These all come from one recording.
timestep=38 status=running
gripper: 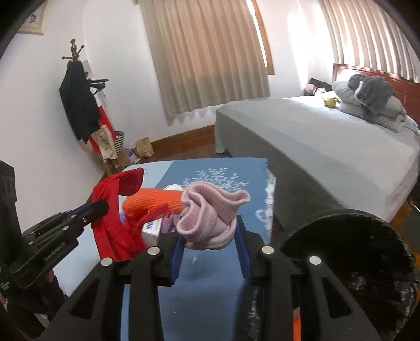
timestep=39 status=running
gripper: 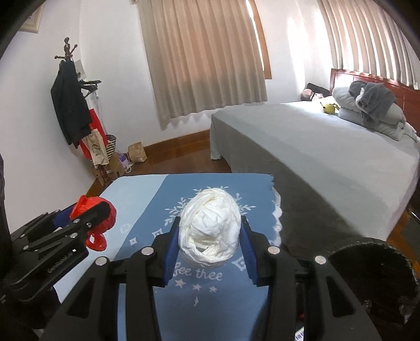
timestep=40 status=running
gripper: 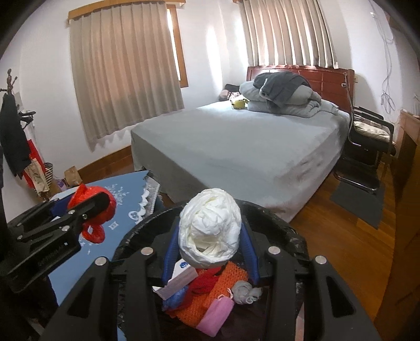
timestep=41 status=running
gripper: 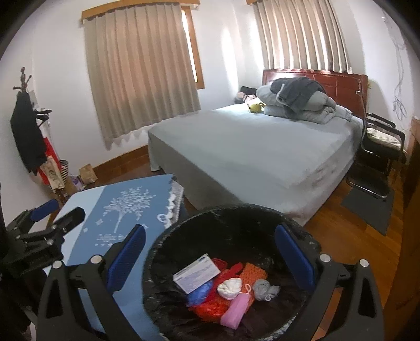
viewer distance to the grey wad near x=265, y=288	289 millimeters
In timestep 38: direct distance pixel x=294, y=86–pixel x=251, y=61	926 millimeters
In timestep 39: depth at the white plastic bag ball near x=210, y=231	97 millimeters
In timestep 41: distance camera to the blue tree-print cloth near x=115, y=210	471 millimeters
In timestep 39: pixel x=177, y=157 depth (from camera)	2051 millimeters
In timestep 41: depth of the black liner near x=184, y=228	365 millimeters
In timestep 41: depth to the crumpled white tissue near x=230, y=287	293 millimeters
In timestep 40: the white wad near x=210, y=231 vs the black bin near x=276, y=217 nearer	The white wad
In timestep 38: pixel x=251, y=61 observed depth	1774 millimeters
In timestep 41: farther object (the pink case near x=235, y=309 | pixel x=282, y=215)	Pixel x=282, y=215
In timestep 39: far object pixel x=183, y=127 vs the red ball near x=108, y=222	Pixel x=183, y=127
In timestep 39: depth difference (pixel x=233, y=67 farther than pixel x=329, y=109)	562 millimeters
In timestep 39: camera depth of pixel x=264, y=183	410 millimeters
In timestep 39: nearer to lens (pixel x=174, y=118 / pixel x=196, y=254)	Pixel x=196, y=254
